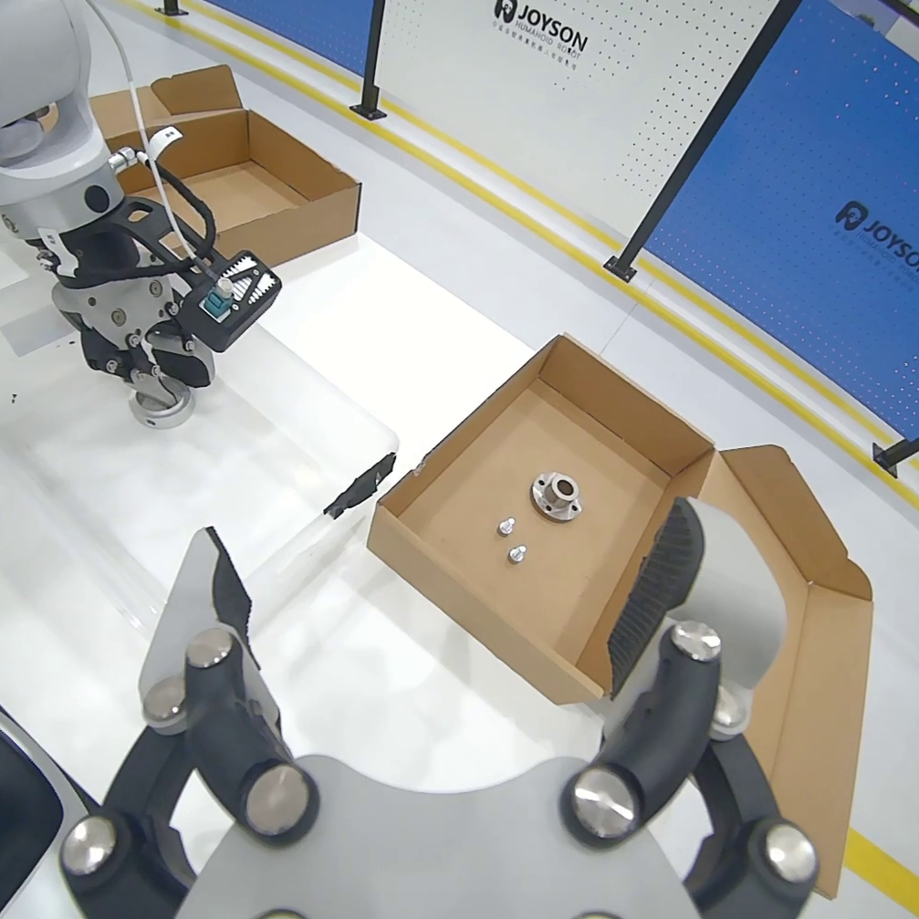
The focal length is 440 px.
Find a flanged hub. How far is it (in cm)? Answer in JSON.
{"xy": [559, 494], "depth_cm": 43.3}
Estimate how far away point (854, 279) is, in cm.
146.6
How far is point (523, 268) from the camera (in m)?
1.660
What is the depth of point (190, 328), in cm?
28.4
